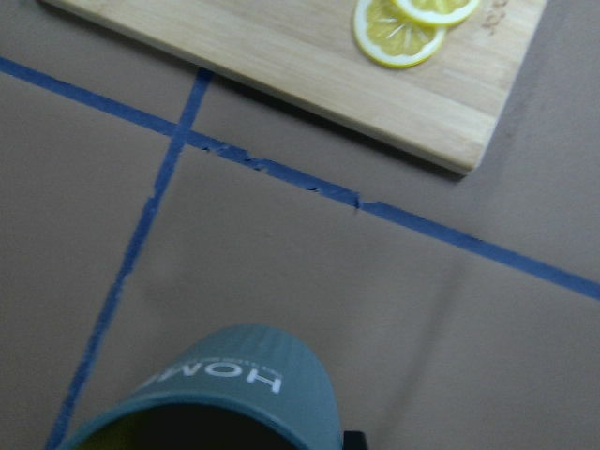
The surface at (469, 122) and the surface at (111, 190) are 23.7 cm apart.
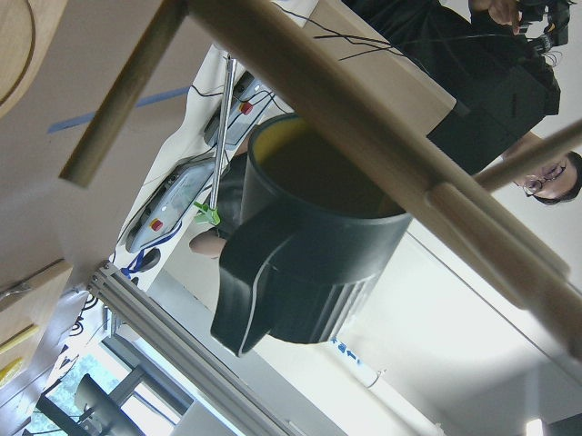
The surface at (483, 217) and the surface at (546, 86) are 90.6 cm apart.
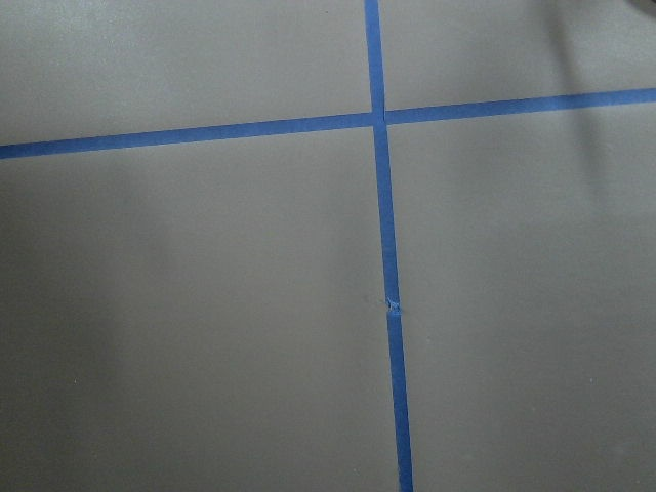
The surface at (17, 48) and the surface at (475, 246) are 36.3 cm apart.
